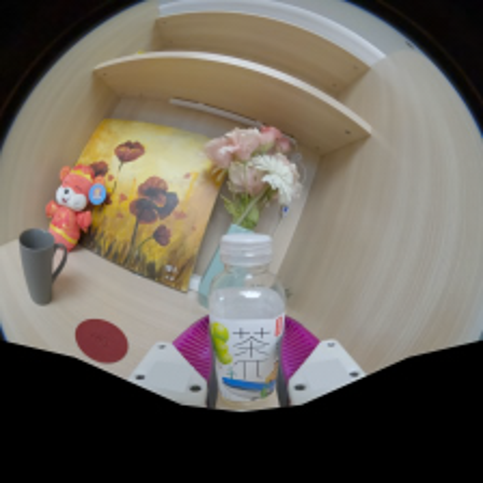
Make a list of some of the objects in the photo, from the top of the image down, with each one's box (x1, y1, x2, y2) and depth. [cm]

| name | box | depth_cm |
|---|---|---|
| yellow flower painting | [78, 119, 222, 291] | 42.8 |
| pink flower bouquet | [205, 127, 302, 229] | 33.4 |
| light blue vase | [198, 224, 252, 308] | 39.0 |

